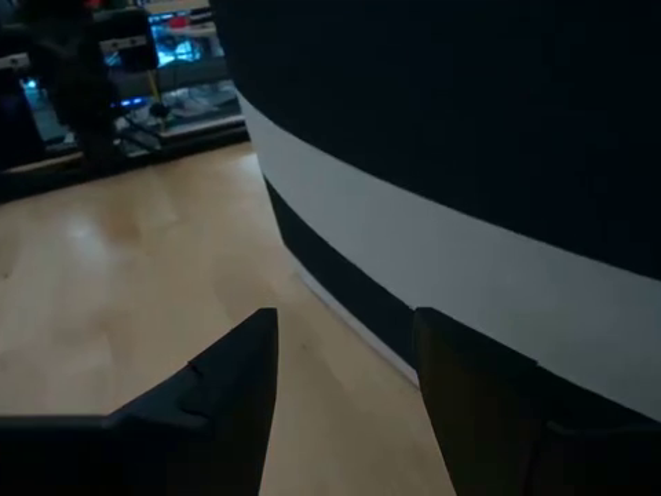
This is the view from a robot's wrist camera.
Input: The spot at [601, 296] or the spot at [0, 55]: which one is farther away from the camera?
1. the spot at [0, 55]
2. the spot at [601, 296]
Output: 1
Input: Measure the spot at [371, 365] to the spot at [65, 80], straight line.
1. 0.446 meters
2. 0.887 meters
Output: 1
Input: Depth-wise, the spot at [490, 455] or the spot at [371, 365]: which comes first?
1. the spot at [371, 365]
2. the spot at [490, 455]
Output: 2
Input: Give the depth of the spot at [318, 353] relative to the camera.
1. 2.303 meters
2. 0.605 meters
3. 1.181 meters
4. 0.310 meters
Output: 4
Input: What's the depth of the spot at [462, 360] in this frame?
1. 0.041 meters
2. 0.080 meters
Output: 2
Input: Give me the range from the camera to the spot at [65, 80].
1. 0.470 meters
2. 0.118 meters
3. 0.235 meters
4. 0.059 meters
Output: 1
